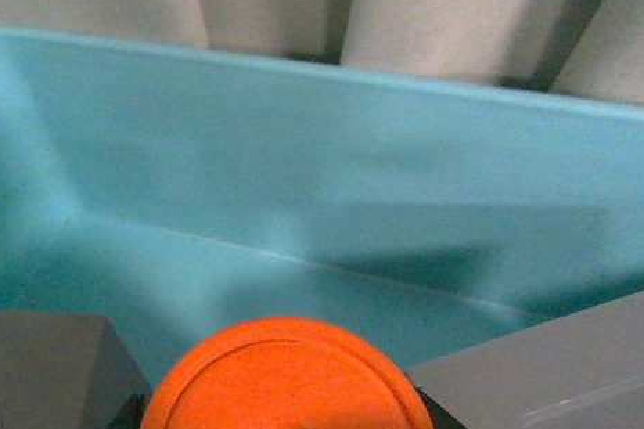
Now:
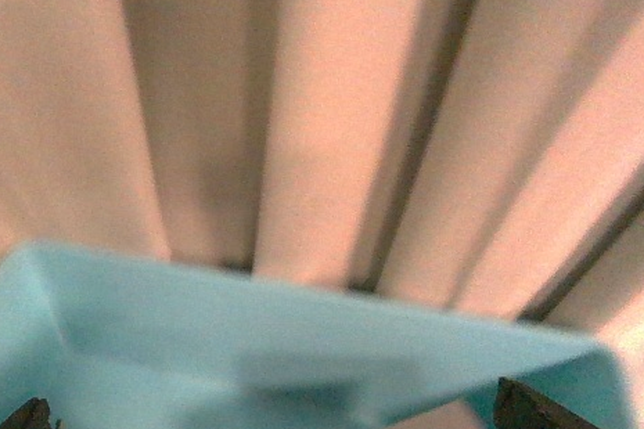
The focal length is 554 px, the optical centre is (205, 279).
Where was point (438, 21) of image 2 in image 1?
out of view
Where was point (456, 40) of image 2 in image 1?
out of view
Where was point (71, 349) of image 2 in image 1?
[73, 203]
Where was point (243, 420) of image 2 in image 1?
[307, 301]
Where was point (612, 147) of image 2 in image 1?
out of view
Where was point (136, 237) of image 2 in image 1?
[151, 0]
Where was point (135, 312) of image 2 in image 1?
[154, 137]
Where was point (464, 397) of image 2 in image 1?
out of view
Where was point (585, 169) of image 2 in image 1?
out of view
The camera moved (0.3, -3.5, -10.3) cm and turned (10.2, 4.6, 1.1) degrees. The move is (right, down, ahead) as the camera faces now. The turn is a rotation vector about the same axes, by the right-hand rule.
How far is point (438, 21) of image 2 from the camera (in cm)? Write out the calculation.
In image 1: out of view, so can't triangulate
Depth by eye ≈ 18.5 cm
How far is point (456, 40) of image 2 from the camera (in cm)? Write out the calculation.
In image 1: out of view, so can't triangulate
Depth by eye ≈ 18.7 cm
